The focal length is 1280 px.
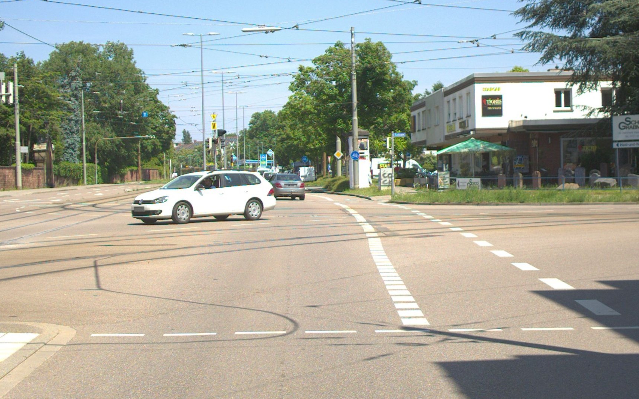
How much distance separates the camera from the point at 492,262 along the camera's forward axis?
20365 millimetres

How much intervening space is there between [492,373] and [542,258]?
37.8 feet

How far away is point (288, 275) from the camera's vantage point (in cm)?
1838

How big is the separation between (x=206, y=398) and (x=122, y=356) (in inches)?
81.9

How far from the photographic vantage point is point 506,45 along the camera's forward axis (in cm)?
3969

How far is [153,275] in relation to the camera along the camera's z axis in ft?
61.0

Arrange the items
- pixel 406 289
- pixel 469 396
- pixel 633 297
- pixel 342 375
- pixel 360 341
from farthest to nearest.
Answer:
pixel 406 289 > pixel 633 297 > pixel 360 341 > pixel 342 375 > pixel 469 396

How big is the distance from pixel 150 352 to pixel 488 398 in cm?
340

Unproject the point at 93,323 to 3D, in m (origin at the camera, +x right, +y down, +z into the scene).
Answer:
(-2.28, 1.24, 12.87)

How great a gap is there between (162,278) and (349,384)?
29.6ft

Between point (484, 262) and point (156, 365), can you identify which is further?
point (484, 262)

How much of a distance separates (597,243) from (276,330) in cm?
1356

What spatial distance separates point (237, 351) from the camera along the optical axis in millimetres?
10866

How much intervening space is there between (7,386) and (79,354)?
1584 mm

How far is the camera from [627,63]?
64400 mm

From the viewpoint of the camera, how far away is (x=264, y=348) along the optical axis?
432 inches

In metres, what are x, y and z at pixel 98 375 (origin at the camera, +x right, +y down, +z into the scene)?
(-1.68, 1.33, 9.69)

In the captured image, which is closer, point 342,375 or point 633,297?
point 342,375

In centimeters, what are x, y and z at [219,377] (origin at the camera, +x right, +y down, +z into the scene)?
(-75, 133, 960)

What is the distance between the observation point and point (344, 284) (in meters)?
16.9

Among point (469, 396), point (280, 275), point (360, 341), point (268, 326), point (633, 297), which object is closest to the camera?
point (469, 396)

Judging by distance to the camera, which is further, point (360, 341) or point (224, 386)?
point (360, 341)

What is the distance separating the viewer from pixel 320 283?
17074 mm
